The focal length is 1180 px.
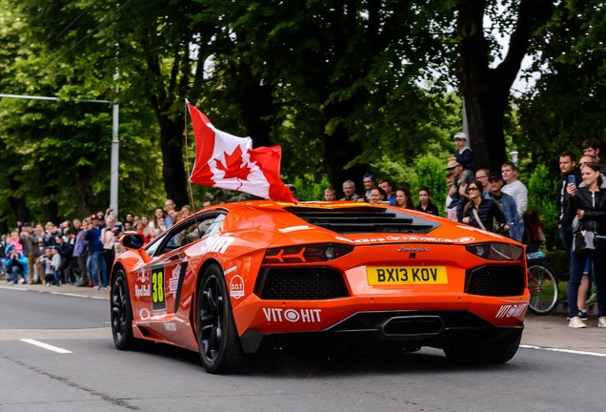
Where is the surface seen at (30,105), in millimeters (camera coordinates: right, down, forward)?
(-9651, -3554, 41594)

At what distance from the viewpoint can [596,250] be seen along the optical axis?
12539 mm

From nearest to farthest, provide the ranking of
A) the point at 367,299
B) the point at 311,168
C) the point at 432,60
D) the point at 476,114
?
the point at 367,299
the point at 476,114
the point at 432,60
the point at 311,168

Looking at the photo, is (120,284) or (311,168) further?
(311,168)

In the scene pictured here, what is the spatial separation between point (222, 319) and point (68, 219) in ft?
156

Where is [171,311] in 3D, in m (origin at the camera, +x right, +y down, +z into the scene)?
(-1.02, 0.82, 9.18)

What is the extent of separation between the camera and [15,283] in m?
36.9

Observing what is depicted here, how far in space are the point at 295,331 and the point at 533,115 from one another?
18.1 metres

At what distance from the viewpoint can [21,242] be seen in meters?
37.1

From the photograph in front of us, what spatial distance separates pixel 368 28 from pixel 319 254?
14068mm

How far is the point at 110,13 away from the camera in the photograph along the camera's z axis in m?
23.9

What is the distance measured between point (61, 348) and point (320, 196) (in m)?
38.3

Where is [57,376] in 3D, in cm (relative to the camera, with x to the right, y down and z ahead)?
(-174, 121, 837)

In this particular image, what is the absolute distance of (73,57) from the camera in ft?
86.4

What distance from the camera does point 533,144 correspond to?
24.6 m

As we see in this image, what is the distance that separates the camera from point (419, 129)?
2302cm

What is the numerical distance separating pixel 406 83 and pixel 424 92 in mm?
2957

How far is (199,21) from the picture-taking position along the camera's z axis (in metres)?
21.6

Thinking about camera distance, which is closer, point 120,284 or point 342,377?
point 342,377

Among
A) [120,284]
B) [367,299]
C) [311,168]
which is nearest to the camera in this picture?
[367,299]

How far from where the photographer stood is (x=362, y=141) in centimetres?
2292

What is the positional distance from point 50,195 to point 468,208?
115 ft

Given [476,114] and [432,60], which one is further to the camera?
[432,60]
